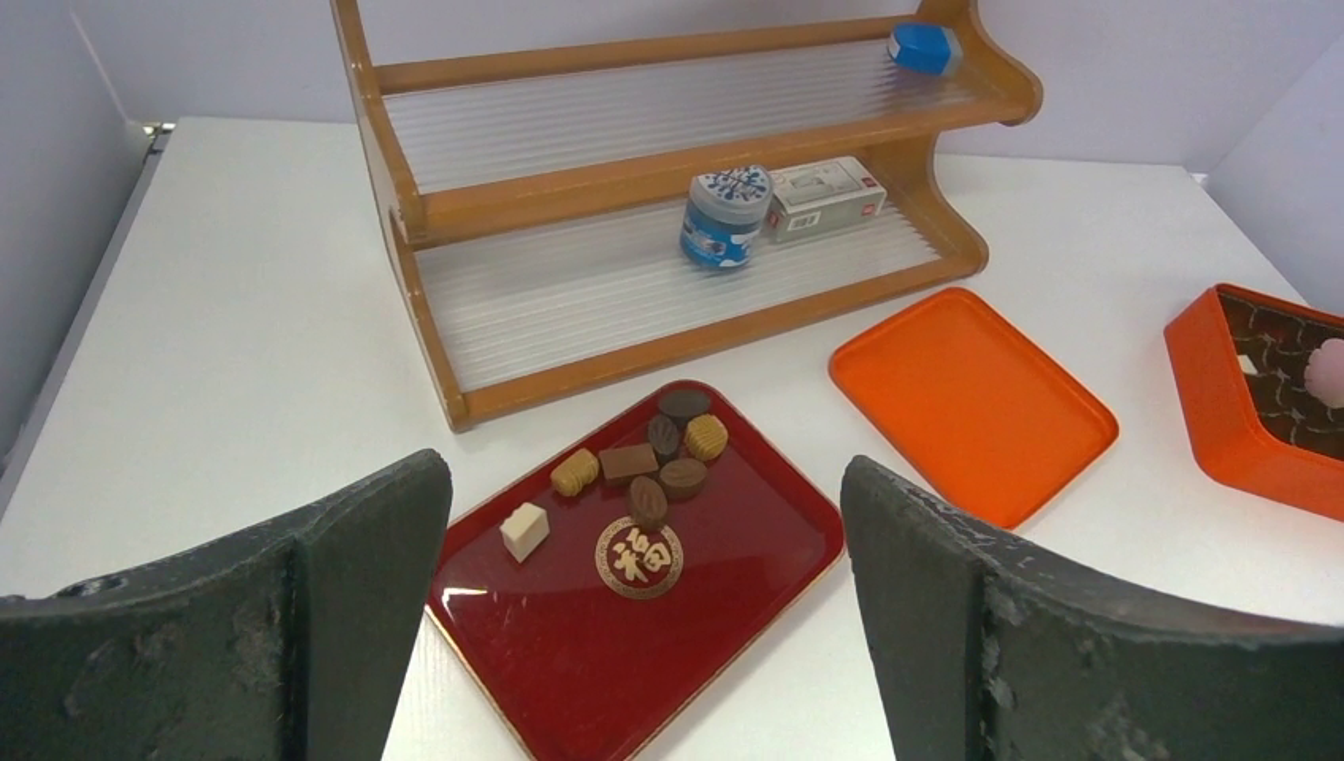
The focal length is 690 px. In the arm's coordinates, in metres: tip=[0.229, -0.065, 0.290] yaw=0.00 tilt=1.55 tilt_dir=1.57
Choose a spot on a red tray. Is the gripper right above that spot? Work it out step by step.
Red tray: at (590, 661)
Spot straight below the gripper: (571, 730)
Error right in the picture ≈ 0.008 m
Error up in the picture ≈ 0.037 m
Picture right, in the arm's axes = (cos(yaw), sin(yaw)) = (cos(0.00), sin(0.00)) = (1.000, 0.000)
Picture up, in the arm's axes = (-sin(yaw), cos(yaw)) = (0.000, 1.000)
Move = error right · picture right + error up · picture up = 0.008 · (1.000, 0.000) + 0.037 · (0.000, 1.000) = (0.008, 0.037) m
New position = tip + move = (0.229, -0.065) + (0.008, 0.037) = (0.237, -0.028) m
Distance to move = √(0.008² + 0.037²) = 0.038 m
Lined up (within 0.02 m)? 0.038 ≥ 0.02, so no
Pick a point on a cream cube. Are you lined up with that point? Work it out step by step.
Cream cube: at (525, 527)
Spot straight below the gripper: (571, 730)
Error right in the picture ≈ -0.039 m
Error up in the picture ≈ 0.105 m
Picture right, in the arm's axes = (cos(yaw), sin(yaw)) = (cos(0.00), sin(0.00)) = (1.000, 0.000)
Picture up, in the arm's axes = (-sin(yaw), cos(yaw)) = (0.000, 1.000)
Move = error right · picture right + error up · picture up = -0.039 · (1.000, 0.000) + 0.105 · (0.000, 1.000) = (-0.039, 0.105) m
New position = tip + move = (0.229, -0.065) + (-0.039, 0.105) = (0.190, 0.040) m
Distance to move = √((-0.039)² + 0.105²) = 0.112 m
Lined up (within 0.02 m)? 0.112 ≥ 0.02, so no
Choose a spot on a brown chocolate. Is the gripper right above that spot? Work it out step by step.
Brown chocolate: at (645, 495)
Spot straight below the gripper: (571, 730)
Error right in the picture ≈ 0.034 m
Error up in the picture ≈ 0.138 m
Picture right, in the arm's axes = (cos(yaw), sin(yaw)) = (cos(0.00), sin(0.00)) = (1.000, 0.000)
Picture up, in the arm's axes = (-sin(yaw), cos(yaw)) = (0.000, 1.000)
Move = error right · picture right + error up · picture up = 0.034 · (1.000, 0.000) + 0.138 · (0.000, 1.000) = (0.034, 0.138) m
New position = tip + move = (0.229, -0.065) + (0.034, 0.138) = (0.263, 0.073) m
Distance to move = √(0.034² + 0.138²) = 0.142 m
Lined up (within 0.02 m)? 0.142 ≥ 0.02, so no
